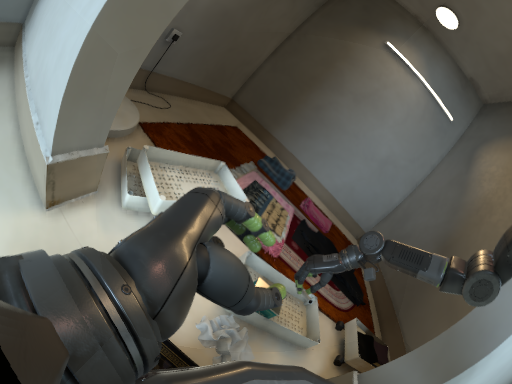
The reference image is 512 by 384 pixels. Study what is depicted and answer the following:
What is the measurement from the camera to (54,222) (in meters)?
0.29

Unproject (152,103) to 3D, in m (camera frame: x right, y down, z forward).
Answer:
(-0.621, -0.531, 1.038)

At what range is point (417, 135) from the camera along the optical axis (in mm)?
1712

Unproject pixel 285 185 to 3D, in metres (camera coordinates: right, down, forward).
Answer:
(0.213, -0.047, 1.462)

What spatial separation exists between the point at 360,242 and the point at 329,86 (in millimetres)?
1963

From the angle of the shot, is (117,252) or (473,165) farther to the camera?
(473,165)

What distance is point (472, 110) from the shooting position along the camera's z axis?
1.34 m

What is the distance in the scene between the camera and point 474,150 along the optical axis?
1.18 meters

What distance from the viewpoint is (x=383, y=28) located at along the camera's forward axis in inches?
57.65

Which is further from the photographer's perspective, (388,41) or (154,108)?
(388,41)

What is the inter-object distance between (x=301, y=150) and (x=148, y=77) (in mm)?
1653

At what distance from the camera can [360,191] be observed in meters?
2.08

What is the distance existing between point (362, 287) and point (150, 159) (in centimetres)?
155.6

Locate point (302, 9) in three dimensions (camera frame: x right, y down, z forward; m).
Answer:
(0.480, -1.882, 1.473)

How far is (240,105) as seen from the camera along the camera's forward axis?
2.20 meters

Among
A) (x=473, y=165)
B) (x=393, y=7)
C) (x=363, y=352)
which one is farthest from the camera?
(x=393, y=7)

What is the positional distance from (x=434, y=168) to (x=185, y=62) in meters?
2.70

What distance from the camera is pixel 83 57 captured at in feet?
0.59

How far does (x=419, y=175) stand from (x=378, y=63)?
1.34m

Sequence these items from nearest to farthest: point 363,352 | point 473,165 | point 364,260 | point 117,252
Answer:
point 117,252, point 364,260, point 363,352, point 473,165

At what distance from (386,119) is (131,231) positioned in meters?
2.35

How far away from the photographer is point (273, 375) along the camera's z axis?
17.8 centimetres

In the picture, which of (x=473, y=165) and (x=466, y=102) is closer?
(x=473, y=165)
